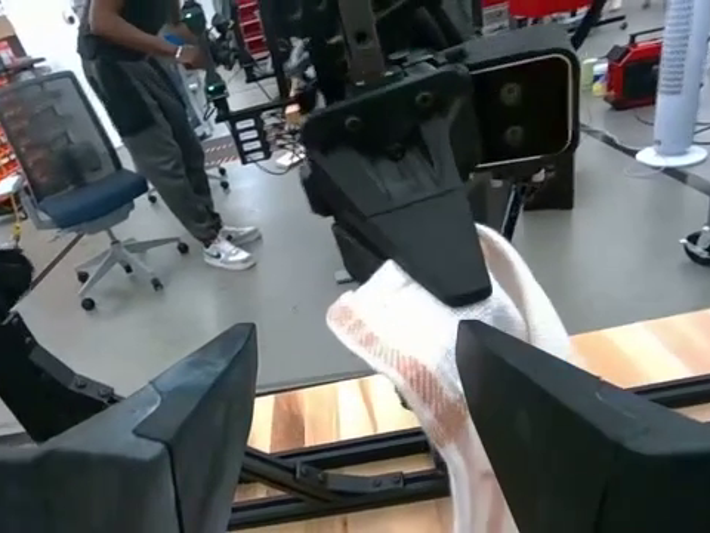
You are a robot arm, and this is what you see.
Estimate the distance from the camera to the person at 153,104.

approximately 1.96 m

What is the depth value of the spot at pixel 85,212?

approximately 2.06 m

Distance of the spot at pixel 647,289 from the lens?

approximately 1.84 m

